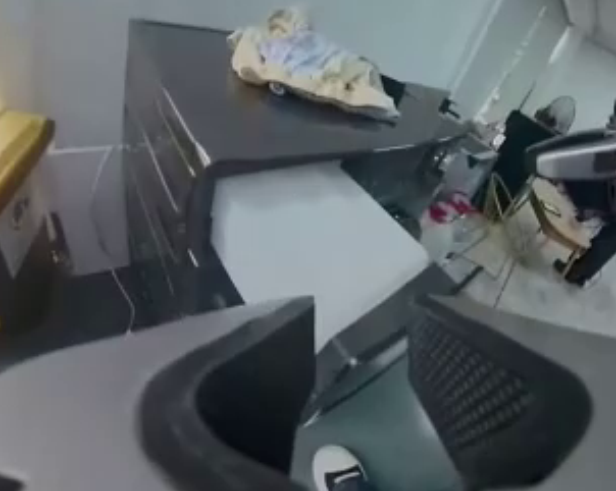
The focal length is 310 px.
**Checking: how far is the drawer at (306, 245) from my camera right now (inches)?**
11.9 inches

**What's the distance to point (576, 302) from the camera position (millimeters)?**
2204 millimeters

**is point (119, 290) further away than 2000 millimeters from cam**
No

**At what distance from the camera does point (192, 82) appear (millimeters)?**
357 millimeters

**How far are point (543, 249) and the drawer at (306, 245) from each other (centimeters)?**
329.0 centimeters

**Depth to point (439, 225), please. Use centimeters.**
119.9 centimeters

